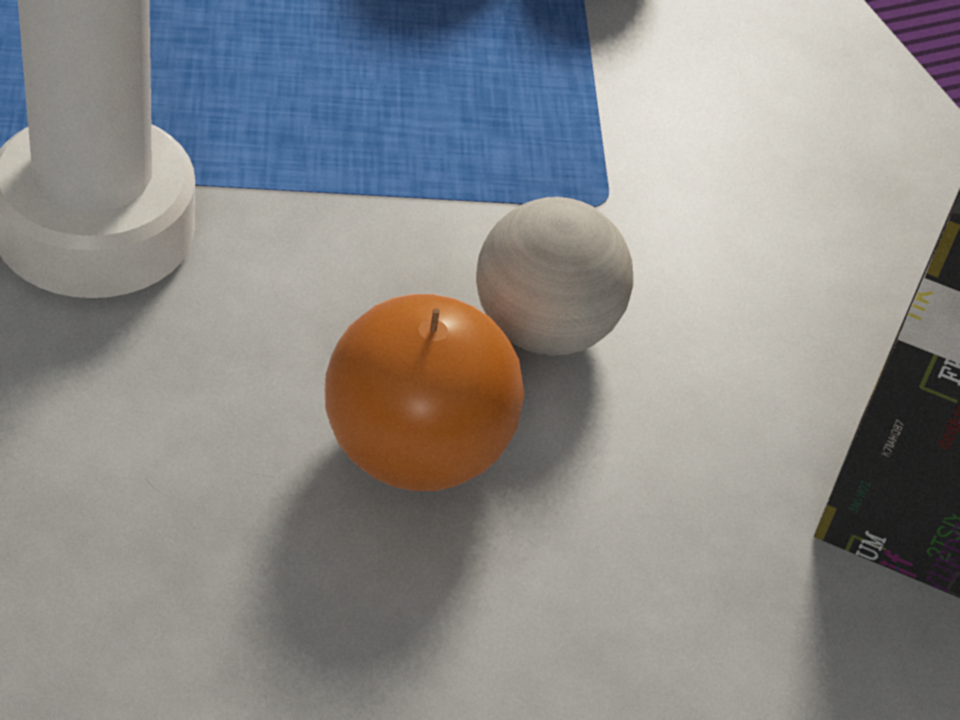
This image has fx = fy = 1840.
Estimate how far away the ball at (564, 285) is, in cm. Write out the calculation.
Physical span ≈ 6.1 cm
Edges: (504, 217), (607, 334)
Apparent span = √((607 - 504)² + (334 - 217)²) = 156 px
Depth = focal length × physical span / apparent span = 1840 × 6.1 / 156 = 71.9 cm
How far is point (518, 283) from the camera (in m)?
0.709
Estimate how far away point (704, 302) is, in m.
0.782
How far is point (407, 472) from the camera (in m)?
0.661
